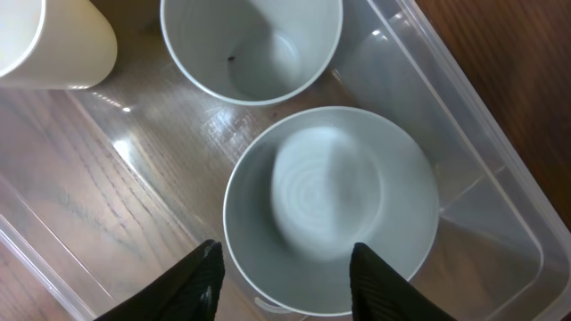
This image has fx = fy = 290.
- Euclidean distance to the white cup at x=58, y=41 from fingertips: 141 millimetres
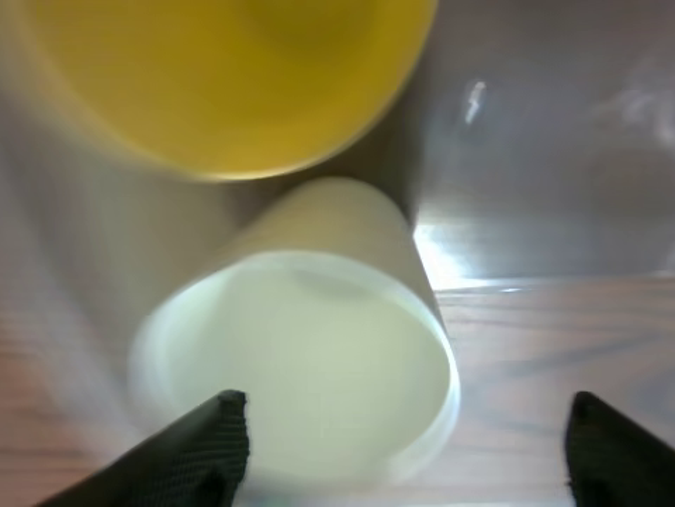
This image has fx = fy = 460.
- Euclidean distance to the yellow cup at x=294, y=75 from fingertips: 125 millimetres
